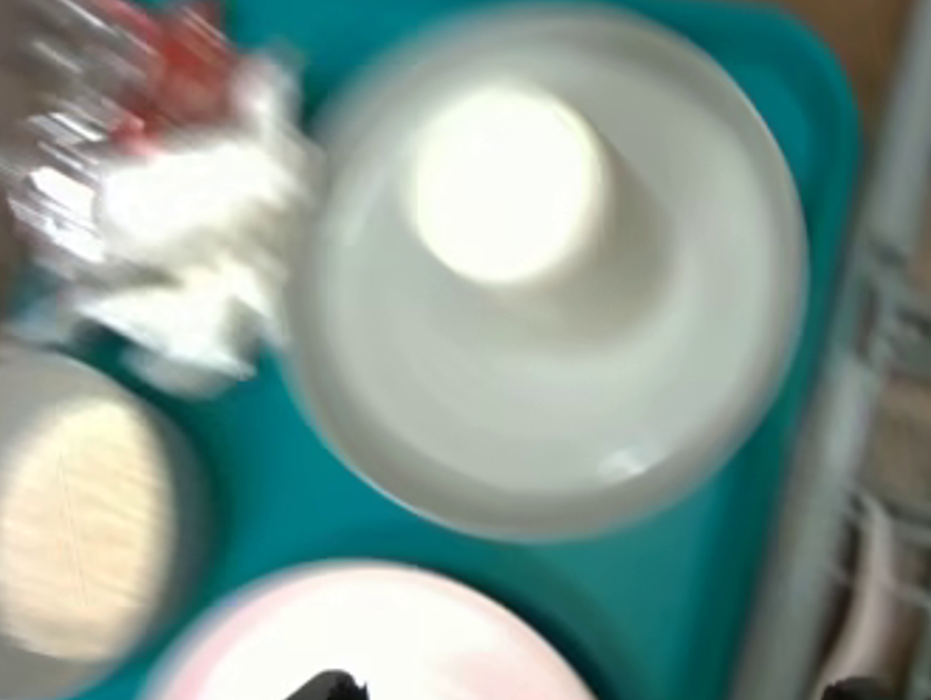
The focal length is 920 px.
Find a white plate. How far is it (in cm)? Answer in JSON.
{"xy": [531, 430], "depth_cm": 32.7}
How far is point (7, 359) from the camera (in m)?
0.32
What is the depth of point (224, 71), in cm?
35.9
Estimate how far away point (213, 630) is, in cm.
32.0
